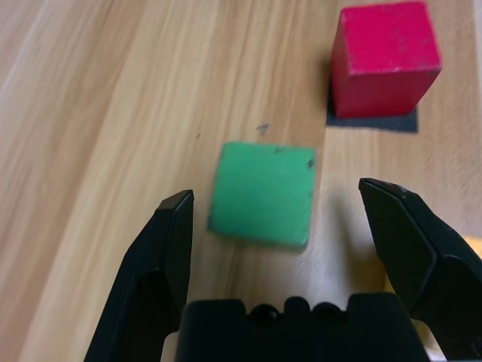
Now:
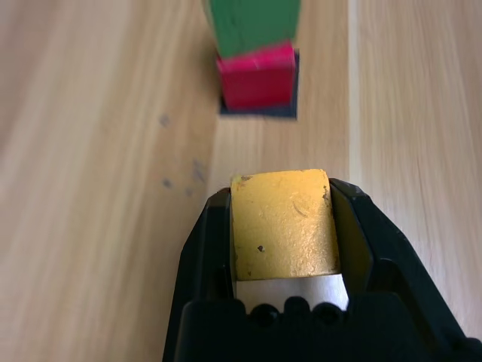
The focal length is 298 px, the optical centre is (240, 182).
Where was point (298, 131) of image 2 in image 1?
[421, 146]
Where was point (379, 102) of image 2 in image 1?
out of view
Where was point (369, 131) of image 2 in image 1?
out of view
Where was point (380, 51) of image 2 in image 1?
out of view
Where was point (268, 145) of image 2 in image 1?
[385, 161]
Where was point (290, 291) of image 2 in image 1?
hidden
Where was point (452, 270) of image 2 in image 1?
out of view
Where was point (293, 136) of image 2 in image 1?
[414, 150]
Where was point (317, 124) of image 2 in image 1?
[443, 138]
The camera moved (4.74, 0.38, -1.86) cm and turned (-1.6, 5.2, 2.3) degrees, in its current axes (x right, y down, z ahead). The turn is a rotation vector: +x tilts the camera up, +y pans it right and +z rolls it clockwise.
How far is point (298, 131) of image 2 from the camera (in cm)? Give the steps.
In image 1: (421, 146)
Lens distortion: small
Corrected for the turn = (421, 146) rotated by (1.6, -5.2, -2.3) degrees = (385, 133)
Disparity in x = 385 − 298 = 87 px
Pixels from centre = 385 − 240 = 145 px
Depth = (focal length × move right − pixels from centre × move ahead) / disparity = (298 × 4.74 − 145 × (-1.86)) / 87 = (1412.52 − (-269.7)) / 87 = 1682.22 / 87 = 19.3 cm
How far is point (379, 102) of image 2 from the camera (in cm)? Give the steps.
In image 1: out of view, so can't triangulate
Depth by eye ≈ 19.4 cm
